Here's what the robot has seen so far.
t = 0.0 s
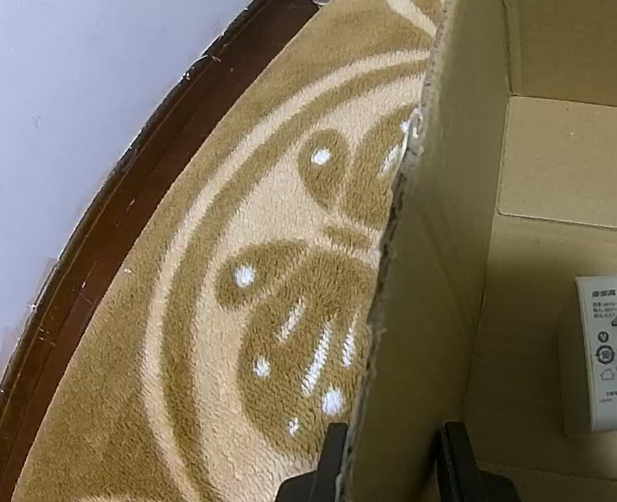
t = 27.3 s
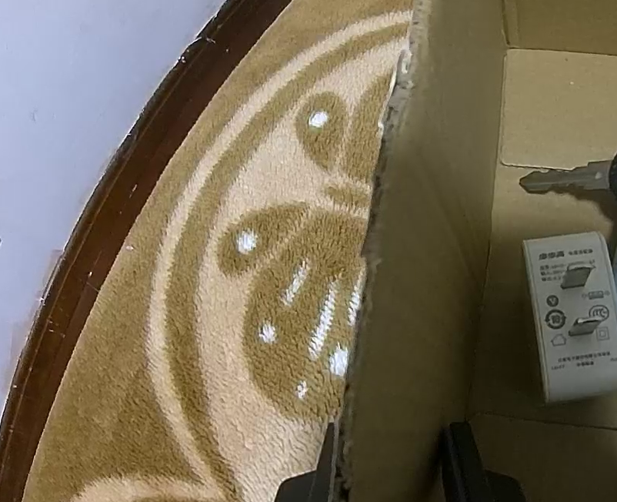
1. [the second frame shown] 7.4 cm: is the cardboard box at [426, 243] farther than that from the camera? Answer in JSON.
{"answer": true}
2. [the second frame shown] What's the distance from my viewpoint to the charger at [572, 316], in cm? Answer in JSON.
{"answer_cm": 10.5}
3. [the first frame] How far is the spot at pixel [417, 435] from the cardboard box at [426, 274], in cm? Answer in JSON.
{"answer_cm": 3.6}
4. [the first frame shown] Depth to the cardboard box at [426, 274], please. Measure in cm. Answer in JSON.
{"answer_cm": 9.2}
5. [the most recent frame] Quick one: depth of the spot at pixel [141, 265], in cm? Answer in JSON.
{"answer_cm": 27.8}
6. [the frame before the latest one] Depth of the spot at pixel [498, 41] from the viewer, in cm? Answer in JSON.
{"answer_cm": 15.5}
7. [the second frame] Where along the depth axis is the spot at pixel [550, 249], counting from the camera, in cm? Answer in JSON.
{"answer_cm": 11.4}
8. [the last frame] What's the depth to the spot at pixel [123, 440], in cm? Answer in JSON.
{"answer_cm": 23.4}
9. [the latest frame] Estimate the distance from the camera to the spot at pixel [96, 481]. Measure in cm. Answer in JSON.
{"answer_cm": 23.3}
